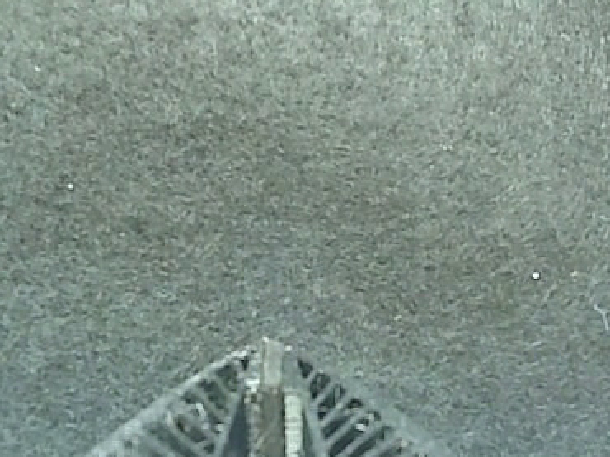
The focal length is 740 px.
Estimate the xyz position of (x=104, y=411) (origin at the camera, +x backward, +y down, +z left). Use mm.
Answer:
(-145, 36, 39)

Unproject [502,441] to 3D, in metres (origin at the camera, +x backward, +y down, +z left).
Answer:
(-0.144, 0.042, -0.039)

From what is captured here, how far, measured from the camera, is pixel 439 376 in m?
0.146

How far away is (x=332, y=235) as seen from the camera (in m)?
0.150

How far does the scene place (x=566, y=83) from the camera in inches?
6.14

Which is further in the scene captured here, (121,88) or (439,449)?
(121,88)

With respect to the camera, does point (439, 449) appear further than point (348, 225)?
No

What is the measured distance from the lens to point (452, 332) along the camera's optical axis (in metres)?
0.148

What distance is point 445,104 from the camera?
0.155 metres

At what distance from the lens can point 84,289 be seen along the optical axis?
0.487 ft

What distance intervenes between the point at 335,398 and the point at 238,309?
0.038m

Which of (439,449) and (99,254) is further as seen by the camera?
(99,254)

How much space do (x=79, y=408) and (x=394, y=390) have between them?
62mm

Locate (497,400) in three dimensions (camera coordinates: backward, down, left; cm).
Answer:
(-14.6, 3.4, -3.8)

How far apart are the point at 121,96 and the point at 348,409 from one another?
0.081 metres

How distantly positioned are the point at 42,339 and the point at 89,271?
0.052 feet

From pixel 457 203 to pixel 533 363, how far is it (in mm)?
36

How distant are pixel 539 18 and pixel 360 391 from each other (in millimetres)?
91

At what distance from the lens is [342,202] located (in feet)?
0.497

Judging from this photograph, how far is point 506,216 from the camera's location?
0.151m

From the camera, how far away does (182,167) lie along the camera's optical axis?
15.2 cm
